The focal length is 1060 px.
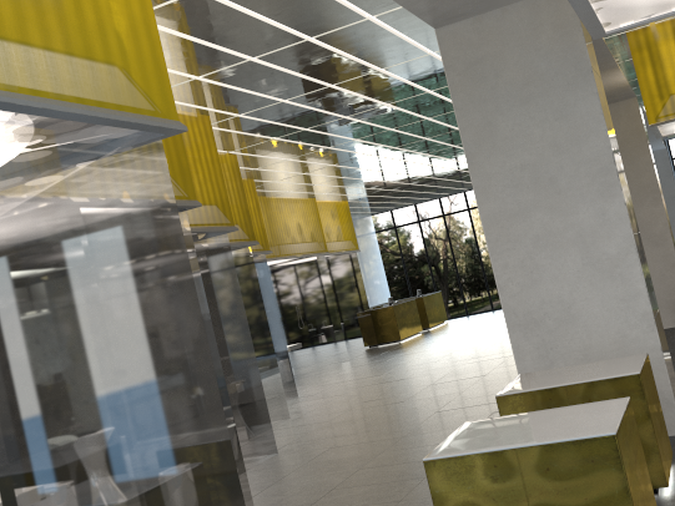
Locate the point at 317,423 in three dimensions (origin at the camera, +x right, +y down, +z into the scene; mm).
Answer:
(-441, 3387, 21401)

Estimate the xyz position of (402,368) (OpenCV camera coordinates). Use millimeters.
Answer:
(1707, 3233, 30579)

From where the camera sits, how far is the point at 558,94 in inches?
527

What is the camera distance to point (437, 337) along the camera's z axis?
137ft

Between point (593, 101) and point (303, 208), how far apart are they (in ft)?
78.8

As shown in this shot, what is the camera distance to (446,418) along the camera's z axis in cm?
1843

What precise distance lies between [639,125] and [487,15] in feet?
45.3

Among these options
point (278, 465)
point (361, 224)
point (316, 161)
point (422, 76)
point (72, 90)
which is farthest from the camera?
point (361, 224)

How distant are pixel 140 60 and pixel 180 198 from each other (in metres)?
5.31

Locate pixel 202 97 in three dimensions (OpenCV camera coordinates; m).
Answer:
(-2.12, -2.45, 16.77)

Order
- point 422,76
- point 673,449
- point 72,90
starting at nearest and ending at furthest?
point 72,90
point 673,449
point 422,76

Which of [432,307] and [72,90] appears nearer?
[72,90]

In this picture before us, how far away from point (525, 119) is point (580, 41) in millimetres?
1051

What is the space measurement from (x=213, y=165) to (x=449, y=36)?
5.66 metres

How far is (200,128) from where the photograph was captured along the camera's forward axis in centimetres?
1789

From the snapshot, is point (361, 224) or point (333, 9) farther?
point (361, 224)

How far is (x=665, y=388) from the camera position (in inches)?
518

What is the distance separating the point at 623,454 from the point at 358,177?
90.8 feet

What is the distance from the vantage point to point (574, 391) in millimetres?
10410

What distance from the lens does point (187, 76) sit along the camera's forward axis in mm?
15129

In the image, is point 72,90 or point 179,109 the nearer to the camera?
point 72,90

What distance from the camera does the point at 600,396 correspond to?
10.3 metres

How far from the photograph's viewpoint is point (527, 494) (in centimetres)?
757
